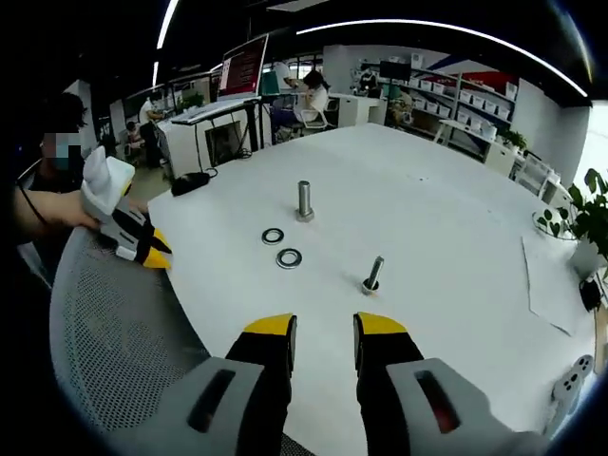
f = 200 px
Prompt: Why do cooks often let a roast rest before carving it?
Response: Resting helps the meat keep more of its juices when it is cut.

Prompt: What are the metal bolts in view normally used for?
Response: Fastening parts together

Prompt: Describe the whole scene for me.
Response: A gripper with yellow-tipped jaws faces a white table in an office, with a few pieces of metal hardware laid out on it. On the left, a person's hand is by another yellow-tipped gripper. Desks, shelves and people can be seen in the background.

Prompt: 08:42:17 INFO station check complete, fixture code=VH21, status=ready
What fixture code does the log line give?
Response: The fixture code in the log line is VH21.

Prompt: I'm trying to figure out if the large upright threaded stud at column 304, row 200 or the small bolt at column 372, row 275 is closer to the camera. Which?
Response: The small bolt

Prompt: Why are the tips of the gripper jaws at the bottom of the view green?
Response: The tips of those jaws are yellow, not green.

